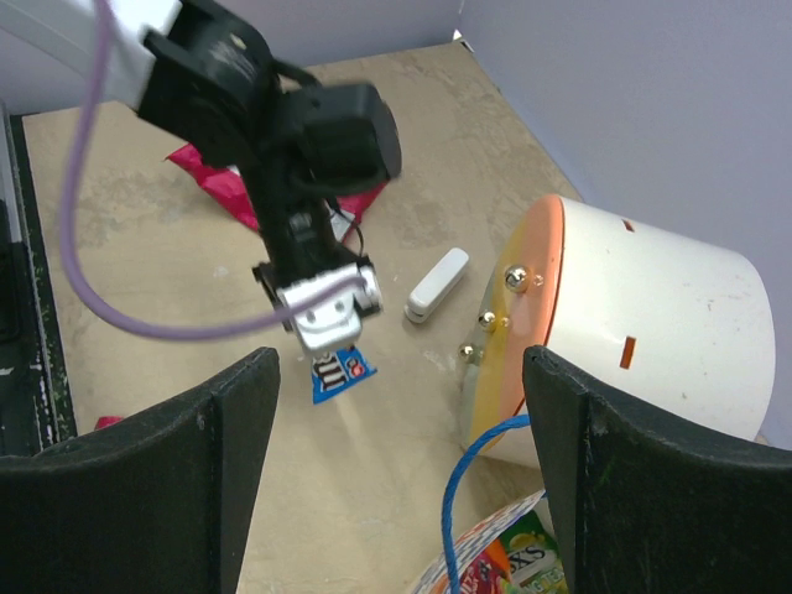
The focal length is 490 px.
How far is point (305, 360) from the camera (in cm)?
55.0
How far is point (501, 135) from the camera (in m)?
0.779
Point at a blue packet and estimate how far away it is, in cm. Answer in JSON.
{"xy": [344, 368], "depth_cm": 44.5}
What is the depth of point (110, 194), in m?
0.623
